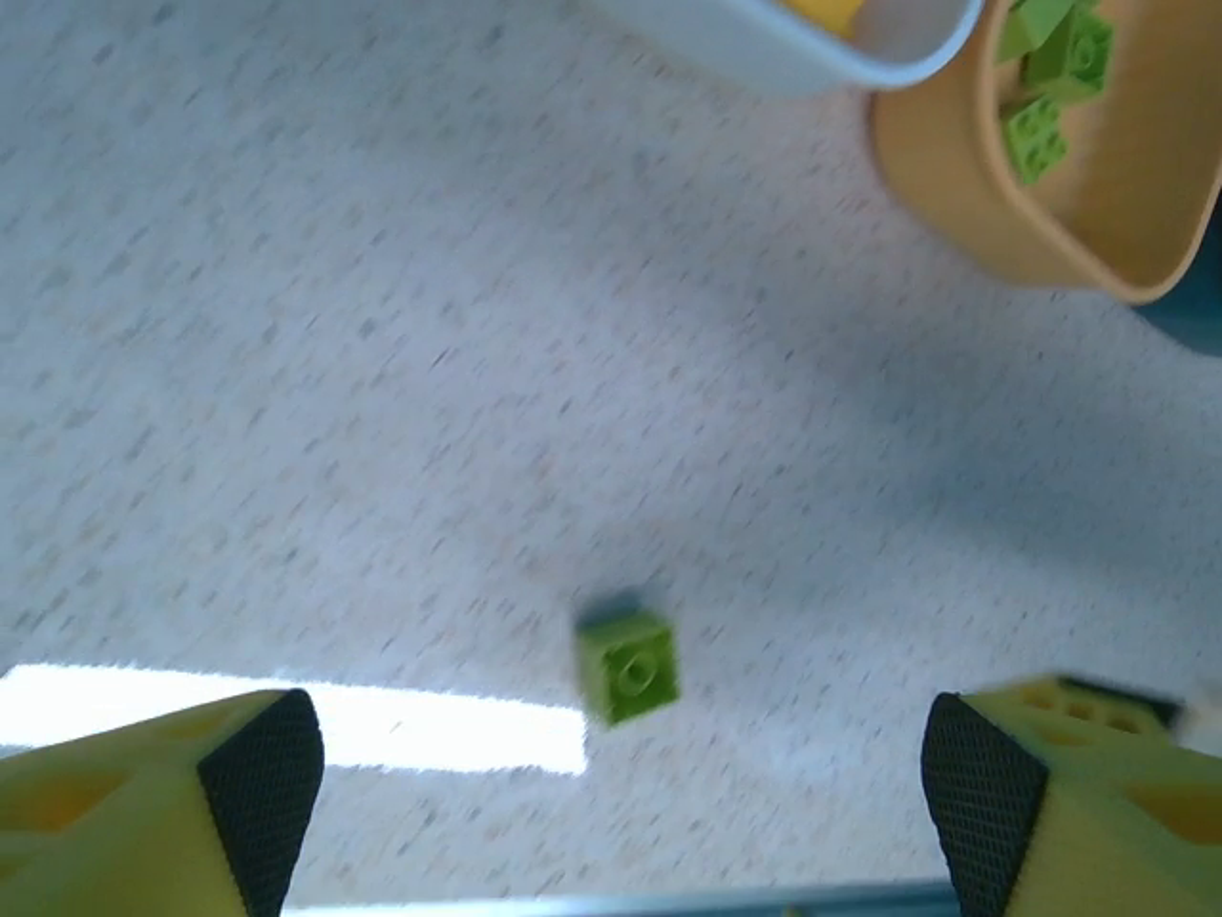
To set a block down between the green brick at pixel (625, 654) and the light green lego at pixel (1033, 138) in the image, which side of the light green lego at pixel (1033, 138) should it go on, left or right? left
To put a marker next to the light green lego at pixel (1033, 138) on the side nearest the green brick at pixel (625, 654), should it go on the left or right of the light green lego at pixel (1033, 138) in the photo? left
Which way should the wrist camera pan, right or left, to push the orange container at pixel (1114, 220) out of the image soonest? left
